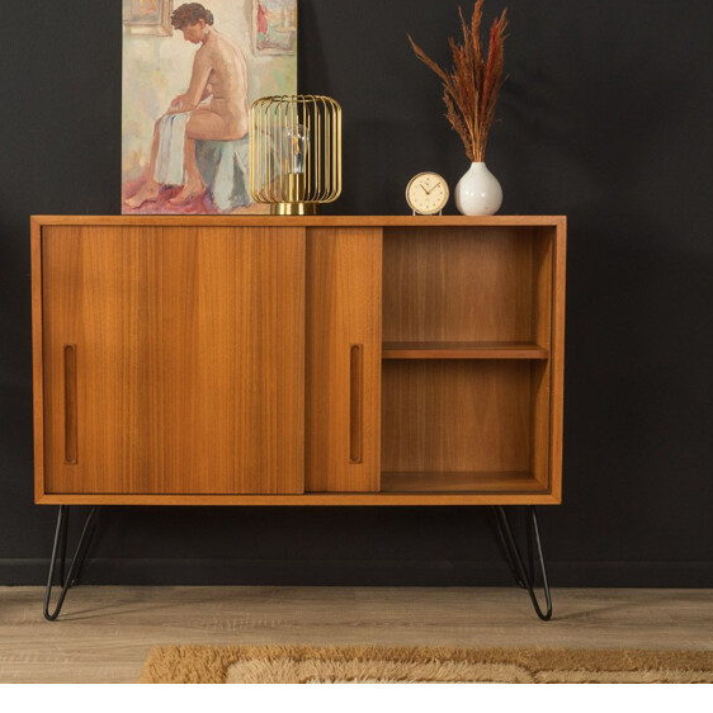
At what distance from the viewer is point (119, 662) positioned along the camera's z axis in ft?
9.57

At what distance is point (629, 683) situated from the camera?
287cm

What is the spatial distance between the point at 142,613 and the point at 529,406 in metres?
1.44

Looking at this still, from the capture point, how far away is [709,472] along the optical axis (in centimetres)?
365

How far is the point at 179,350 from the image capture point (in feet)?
10.2

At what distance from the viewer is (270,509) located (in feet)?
11.7

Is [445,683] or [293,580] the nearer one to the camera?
[445,683]

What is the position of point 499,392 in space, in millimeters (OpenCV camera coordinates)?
(482, 121, 3515)

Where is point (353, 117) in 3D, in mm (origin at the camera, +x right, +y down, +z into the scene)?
(-10, -809, 3443)

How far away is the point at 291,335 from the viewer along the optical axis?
311 cm

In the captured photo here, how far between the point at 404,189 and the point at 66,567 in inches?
68.3

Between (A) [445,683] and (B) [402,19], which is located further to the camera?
(B) [402,19]

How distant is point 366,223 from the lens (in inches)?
122

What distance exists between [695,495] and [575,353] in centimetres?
65

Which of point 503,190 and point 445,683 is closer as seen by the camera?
point 445,683

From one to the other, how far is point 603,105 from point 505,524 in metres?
1.47

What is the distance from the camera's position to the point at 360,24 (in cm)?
343

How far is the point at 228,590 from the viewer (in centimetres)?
352

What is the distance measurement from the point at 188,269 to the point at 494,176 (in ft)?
3.50

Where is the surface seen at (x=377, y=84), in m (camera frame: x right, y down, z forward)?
(0.07, -0.92, 3.44)

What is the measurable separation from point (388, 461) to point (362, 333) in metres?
0.56
